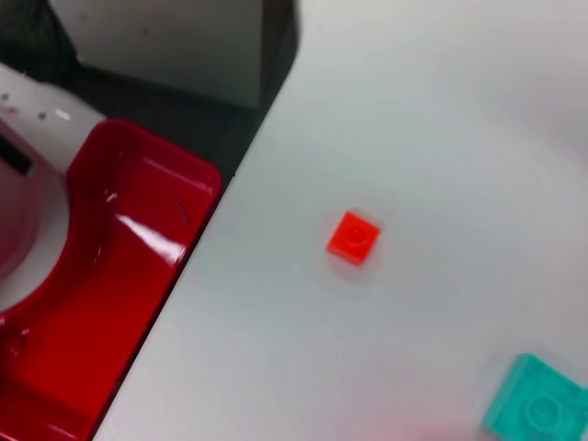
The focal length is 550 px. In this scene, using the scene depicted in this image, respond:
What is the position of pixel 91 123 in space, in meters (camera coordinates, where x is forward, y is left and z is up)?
(0.746, 0.277, 0.134)

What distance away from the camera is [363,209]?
223 mm

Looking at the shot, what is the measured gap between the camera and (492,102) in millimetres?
235

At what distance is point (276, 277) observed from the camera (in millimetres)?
215

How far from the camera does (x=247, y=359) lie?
20.8cm

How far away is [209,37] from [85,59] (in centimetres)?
28.0

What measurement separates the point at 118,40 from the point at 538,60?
2.423 ft

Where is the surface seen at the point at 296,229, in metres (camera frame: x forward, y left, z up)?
(0.220, 0.001, -0.002)

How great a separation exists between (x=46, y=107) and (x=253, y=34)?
0.961 feet

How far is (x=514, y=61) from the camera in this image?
239mm

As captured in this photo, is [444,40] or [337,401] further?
[444,40]

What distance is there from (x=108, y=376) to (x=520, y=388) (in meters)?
0.614

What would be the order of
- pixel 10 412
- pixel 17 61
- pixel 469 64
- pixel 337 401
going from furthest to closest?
pixel 17 61, pixel 10 412, pixel 469 64, pixel 337 401

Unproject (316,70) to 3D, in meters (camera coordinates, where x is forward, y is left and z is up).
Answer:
(0.234, -0.007, 0.065)

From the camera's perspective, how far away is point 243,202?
221 millimetres

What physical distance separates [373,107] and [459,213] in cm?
5.6

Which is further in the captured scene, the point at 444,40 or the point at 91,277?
the point at 91,277

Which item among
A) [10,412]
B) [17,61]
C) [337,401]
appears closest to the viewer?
[337,401]

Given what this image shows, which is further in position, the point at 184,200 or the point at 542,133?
the point at 184,200

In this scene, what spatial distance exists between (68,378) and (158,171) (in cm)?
28.6

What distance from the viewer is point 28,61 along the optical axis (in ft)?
3.051

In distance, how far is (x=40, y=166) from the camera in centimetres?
58.9

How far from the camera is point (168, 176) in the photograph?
75.1cm
